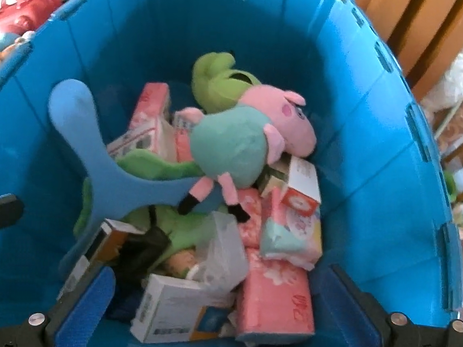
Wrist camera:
(1) Do you think the teal shirt at pixel (228, 141) or the green plush at pixel (219, 85) is closer to the camera?
A. the green plush
B. the teal shirt
Solution: B
(2) How wide must the gripper open to fit around the teal shirt at pixel (228, 141)?
A. 4.6 cm
B. 2.2 cm
C. 9.3 cm
Solution: C
(3) What is the distance between the green plush at pixel (219, 85) and the teal shirt at pixel (228, 141), measured point to point?
A. 41.0 cm
B. 22.0 cm
C. 11.8 cm
Solution: C
